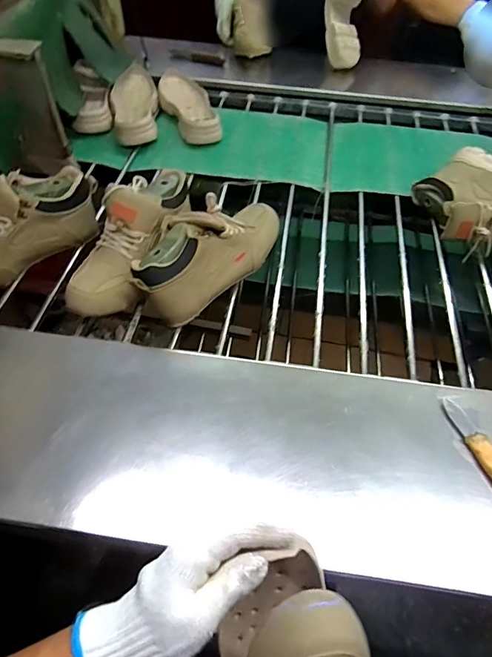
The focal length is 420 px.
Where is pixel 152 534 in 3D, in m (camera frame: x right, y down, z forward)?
(-0.097, 0.213, 0.438)

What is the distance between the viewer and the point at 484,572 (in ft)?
1.347

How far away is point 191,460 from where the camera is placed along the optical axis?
47.9 cm

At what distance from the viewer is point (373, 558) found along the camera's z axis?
0.424 m

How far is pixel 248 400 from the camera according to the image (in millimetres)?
524

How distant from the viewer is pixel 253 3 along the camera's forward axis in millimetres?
1062

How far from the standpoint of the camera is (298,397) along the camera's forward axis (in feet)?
1.740

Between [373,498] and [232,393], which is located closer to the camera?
[373,498]

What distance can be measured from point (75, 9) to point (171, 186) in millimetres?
604

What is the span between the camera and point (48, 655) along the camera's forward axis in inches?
12.07

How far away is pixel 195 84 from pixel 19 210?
633 mm

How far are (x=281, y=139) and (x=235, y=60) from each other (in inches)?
13.79

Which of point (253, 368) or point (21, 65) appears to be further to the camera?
point (21, 65)

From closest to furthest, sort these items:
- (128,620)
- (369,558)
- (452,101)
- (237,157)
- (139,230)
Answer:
(128,620), (369,558), (139,230), (237,157), (452,101)

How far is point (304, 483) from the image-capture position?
0.465m

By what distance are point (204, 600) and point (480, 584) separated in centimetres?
27.3

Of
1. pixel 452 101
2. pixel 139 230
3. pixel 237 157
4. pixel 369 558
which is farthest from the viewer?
pixel 452 101

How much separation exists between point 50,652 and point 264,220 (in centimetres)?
58.4

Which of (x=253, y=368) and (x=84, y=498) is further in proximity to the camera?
(x=253, y=368)

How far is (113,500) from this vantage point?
17.91 inches

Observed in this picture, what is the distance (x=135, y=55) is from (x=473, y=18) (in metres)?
0.870

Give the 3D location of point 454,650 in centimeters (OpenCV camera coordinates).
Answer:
(45.5, 70.2, 92.1)

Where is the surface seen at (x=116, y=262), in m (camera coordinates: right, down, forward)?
(-0.190, -0.098, 0.621)
